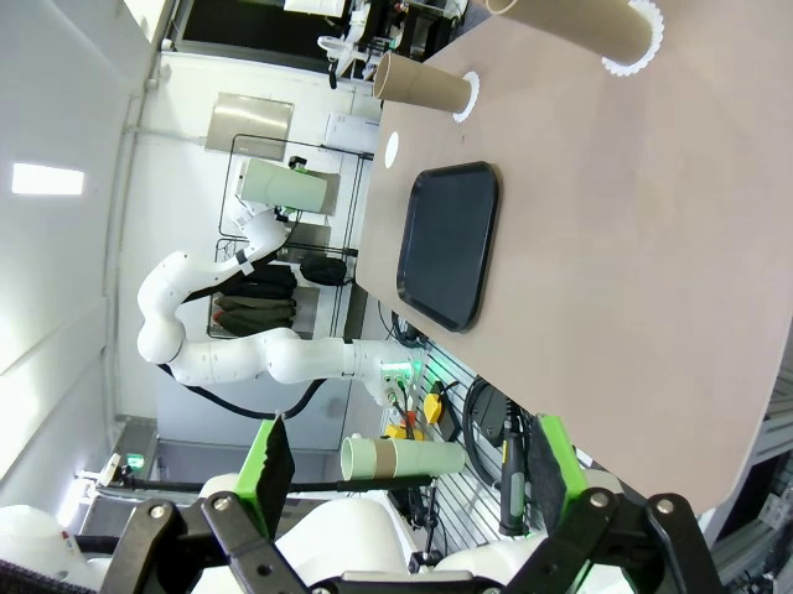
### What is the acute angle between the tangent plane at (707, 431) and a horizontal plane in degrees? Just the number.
0

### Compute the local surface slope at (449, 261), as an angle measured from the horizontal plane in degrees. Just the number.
1

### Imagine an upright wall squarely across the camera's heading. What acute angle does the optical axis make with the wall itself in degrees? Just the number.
70

